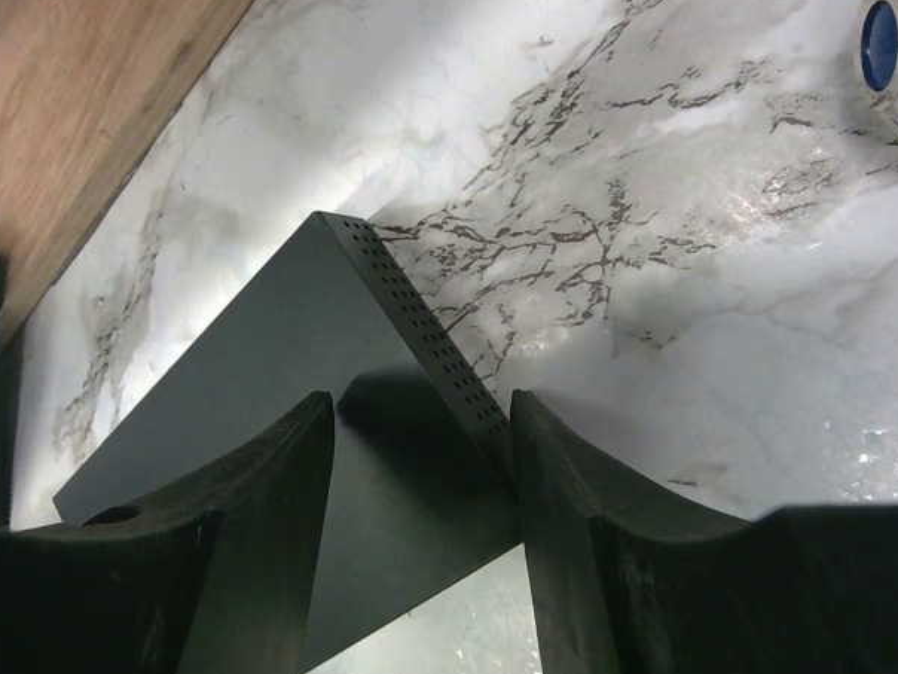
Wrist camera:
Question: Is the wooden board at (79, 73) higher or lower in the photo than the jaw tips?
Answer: higher

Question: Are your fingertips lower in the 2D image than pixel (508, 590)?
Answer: no

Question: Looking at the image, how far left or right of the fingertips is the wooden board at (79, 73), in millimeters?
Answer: 127mm left

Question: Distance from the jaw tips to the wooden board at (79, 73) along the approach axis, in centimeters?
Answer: about 12.7cm

